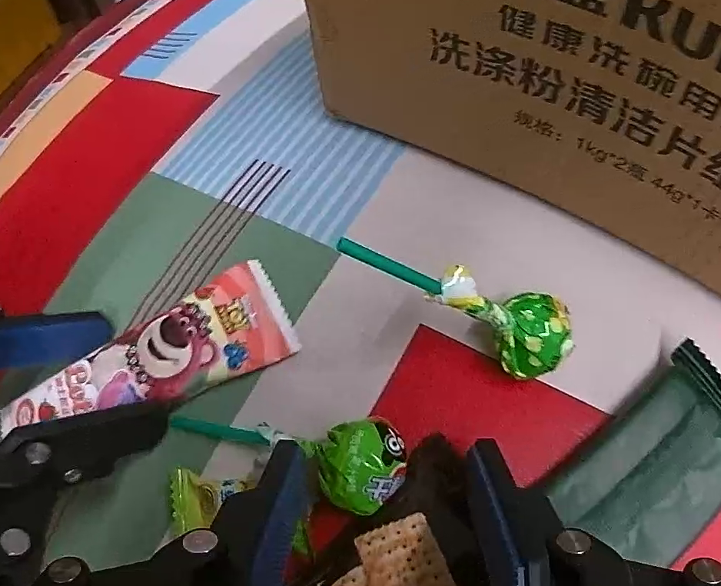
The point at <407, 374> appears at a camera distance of 0.144 m.
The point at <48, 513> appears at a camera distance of 0.086 m.
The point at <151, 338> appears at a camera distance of 0.146 m.
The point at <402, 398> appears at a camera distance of 0.141 m.
